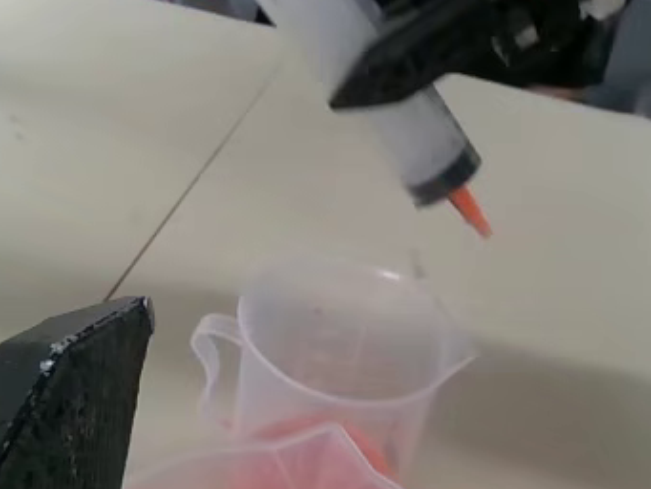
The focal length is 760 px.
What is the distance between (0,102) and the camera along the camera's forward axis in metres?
0.50

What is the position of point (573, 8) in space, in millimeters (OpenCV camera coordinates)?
(85, -81, 257)

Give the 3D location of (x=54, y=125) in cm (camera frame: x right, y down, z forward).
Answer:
(-17.4, -7.7, 49.1)

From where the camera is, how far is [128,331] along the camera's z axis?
93 mm

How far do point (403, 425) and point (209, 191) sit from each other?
0.24 m

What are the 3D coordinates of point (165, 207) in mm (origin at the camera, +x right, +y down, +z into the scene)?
(-92, -21, 437)

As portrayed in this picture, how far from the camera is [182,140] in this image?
0.51 meters

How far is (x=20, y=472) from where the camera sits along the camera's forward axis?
6.4cm

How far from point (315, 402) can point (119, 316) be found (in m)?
0.16

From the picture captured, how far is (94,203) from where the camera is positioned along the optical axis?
42.6cm

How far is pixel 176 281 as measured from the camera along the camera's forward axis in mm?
383

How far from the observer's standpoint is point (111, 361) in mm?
86

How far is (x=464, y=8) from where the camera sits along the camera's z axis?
0.845 feet

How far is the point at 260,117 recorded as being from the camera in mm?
552
